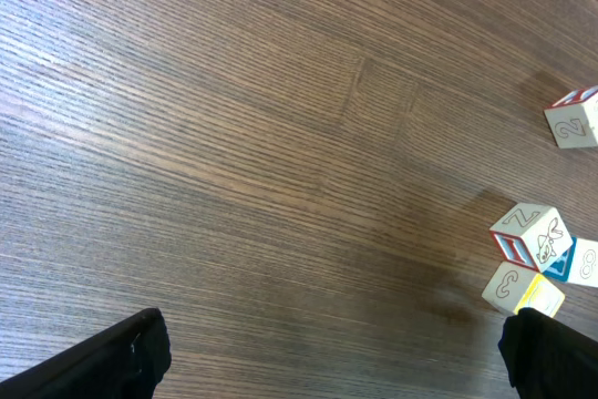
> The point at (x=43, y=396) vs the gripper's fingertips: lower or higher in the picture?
lower
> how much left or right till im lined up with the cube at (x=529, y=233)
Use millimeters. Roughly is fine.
right by 111
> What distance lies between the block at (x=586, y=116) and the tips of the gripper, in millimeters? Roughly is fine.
211
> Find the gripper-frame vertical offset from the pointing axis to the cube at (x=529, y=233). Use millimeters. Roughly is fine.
down by 38
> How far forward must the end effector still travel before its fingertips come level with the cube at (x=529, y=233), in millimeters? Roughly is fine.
110
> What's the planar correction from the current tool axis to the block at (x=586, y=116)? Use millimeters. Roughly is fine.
right by 149, then up by 23
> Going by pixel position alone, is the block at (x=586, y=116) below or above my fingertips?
above
